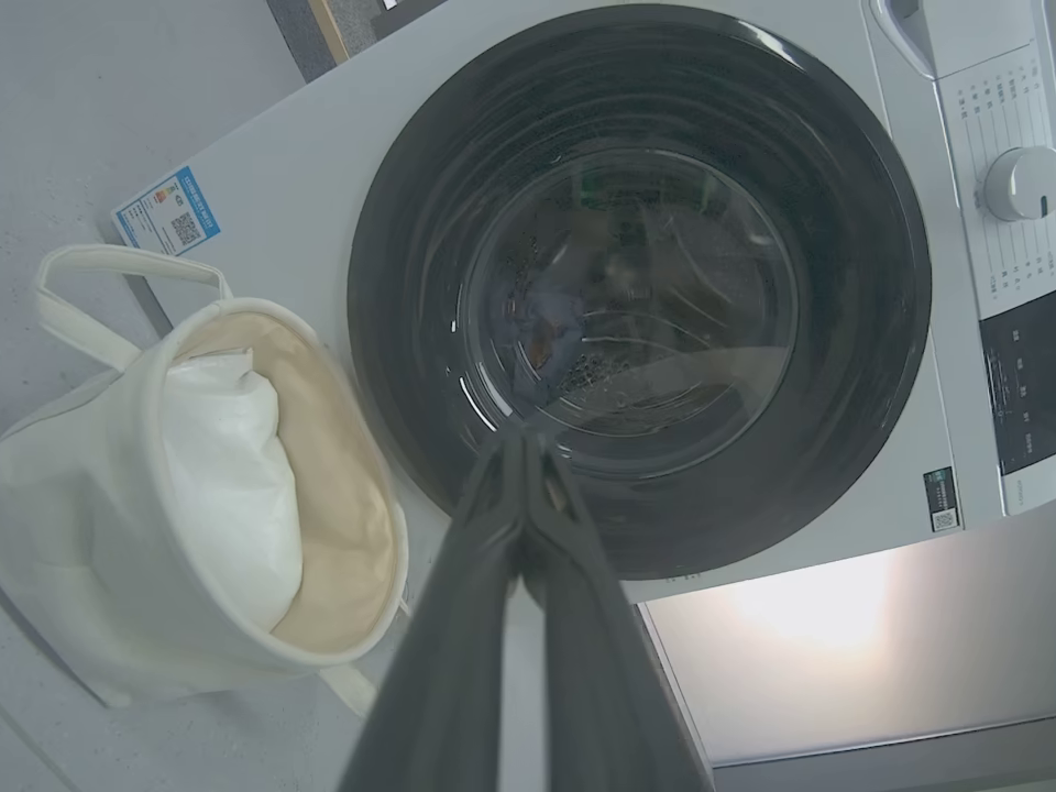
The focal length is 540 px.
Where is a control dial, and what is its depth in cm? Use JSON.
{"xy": [1027, 182], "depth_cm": 37.2}
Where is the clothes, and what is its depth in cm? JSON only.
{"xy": [549, 330], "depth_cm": 60.7}
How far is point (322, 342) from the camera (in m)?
0.56
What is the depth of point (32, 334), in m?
0.49
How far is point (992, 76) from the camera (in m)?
0.37
